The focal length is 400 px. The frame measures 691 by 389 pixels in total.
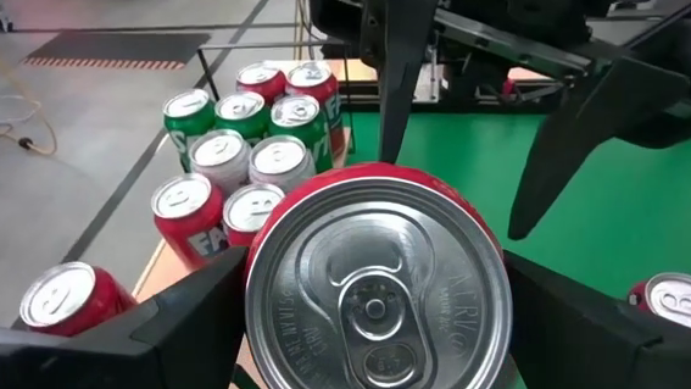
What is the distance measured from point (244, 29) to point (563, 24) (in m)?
3.002

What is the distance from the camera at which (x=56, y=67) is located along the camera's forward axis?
2.736m

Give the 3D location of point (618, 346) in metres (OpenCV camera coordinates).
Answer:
(0.044, 0.024, 0.064)

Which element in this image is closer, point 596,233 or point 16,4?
point 596,233

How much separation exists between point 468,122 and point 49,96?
2.854m

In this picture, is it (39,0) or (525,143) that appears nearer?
(525,143)

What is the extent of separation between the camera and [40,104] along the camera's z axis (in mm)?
2435

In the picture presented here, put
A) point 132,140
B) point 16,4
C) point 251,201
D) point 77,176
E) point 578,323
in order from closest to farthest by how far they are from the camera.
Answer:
point 578,323 → point 251,201 → point 77,176 → point 132,140 → point 16,4

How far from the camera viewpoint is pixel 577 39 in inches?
6.52

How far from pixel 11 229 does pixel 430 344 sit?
89.39 inches

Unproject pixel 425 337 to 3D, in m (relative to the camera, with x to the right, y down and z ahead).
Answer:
(0.016, 0.029, 0.081)

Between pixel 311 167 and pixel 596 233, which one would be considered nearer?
pixel 311 167

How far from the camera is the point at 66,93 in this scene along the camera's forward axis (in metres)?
2.496

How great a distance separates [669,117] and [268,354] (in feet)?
0.666

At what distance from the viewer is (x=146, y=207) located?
5.745 feet

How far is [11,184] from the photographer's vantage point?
1.956 m

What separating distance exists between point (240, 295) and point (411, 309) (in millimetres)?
39

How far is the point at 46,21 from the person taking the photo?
10.848 ft

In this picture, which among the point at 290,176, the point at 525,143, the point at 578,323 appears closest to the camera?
the point at 578,323

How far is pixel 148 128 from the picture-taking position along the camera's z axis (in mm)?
2152

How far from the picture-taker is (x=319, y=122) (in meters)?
0.419

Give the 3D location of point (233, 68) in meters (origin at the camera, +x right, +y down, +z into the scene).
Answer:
(-0.707, -0.789, 2.462)
